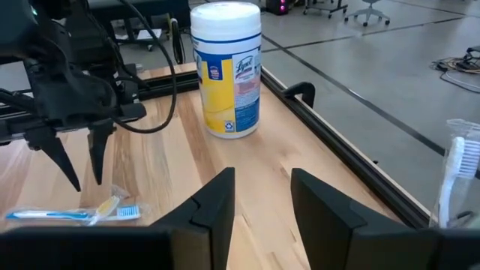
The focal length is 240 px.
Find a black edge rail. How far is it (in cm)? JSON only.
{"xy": [343, 154], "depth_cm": 39.3}
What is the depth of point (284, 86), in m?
0.58
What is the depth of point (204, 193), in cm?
7.8
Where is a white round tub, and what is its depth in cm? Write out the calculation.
Position in the image: (226, 70)
Edge pixels: (197, 71), (260, 69)
Size in the image = √((260 - 197)² + (71 - 69)²) = 63 px
True size ≈ 10.0 cm
Depth = focal length × true size / size in the image = 240 × 10.0 / 63 = 38.1 cm
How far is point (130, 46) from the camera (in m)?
3.41
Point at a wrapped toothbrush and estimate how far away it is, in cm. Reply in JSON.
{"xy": [75, 214], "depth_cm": 33.1}
